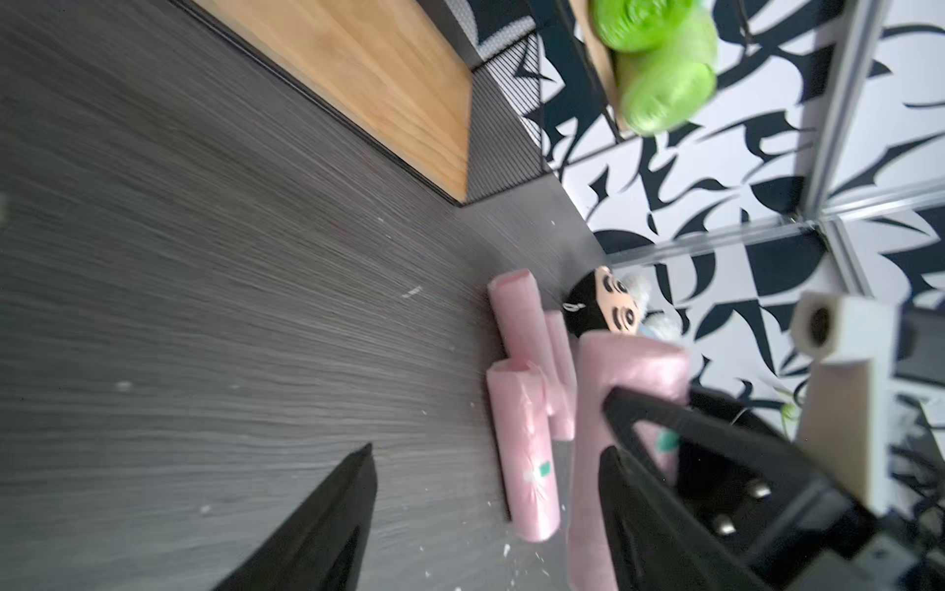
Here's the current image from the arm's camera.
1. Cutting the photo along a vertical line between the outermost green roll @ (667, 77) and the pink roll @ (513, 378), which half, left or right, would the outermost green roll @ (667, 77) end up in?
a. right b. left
a.
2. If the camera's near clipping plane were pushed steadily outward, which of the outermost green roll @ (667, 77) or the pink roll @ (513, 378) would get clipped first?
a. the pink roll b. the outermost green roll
b.
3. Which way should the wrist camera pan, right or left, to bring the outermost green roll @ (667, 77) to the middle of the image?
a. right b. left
a.
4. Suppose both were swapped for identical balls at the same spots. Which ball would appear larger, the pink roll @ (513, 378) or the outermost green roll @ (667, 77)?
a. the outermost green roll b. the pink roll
a.
